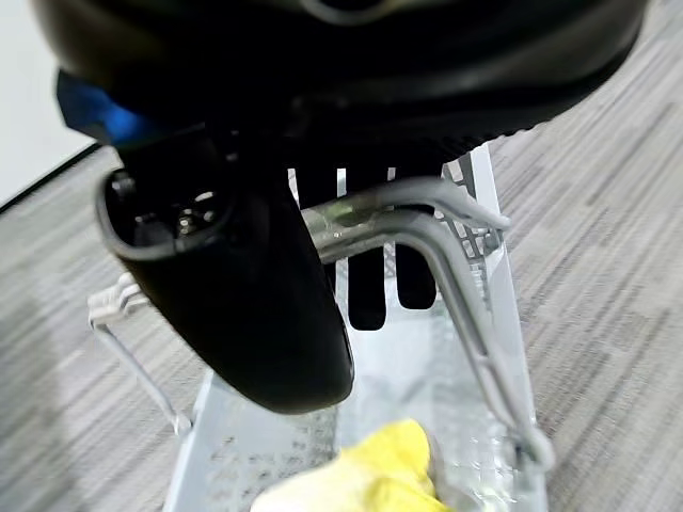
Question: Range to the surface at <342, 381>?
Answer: 7.4 centimetres

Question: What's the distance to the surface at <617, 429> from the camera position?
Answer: 47.7 centimetres

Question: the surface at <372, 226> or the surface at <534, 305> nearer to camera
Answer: the surface at <372, 226>

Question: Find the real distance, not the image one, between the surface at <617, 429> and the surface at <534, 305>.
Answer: 22.7 centimetres

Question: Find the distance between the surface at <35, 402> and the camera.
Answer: 93.2 centimetres

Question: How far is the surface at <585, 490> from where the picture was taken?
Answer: 45.0 centimetres

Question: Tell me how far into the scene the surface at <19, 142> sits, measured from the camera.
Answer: 147.3 centimetres

